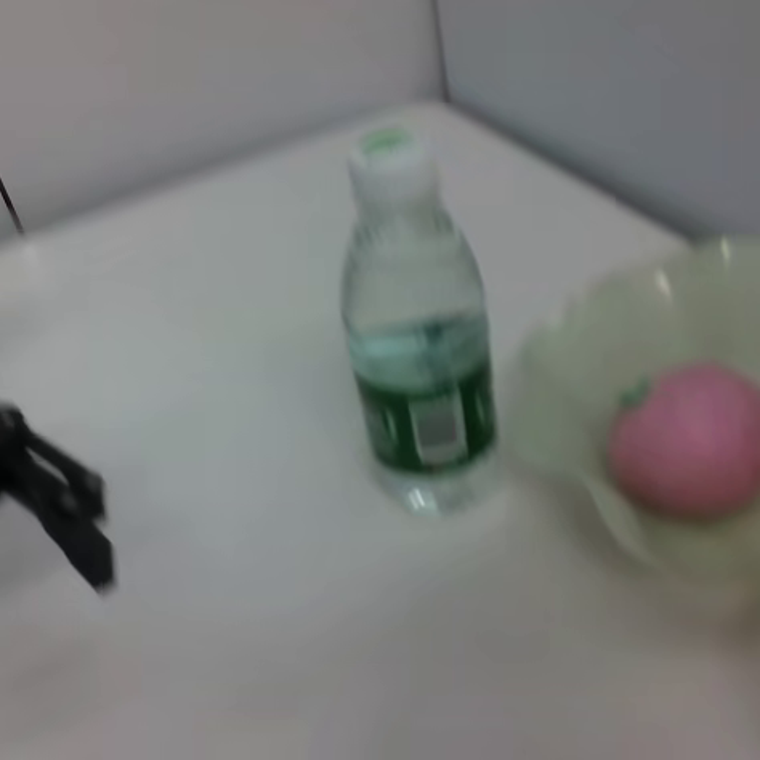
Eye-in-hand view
[INFO] the peach breadth: 0.066 m
[INFO] the bottle depth value: 0.389 m
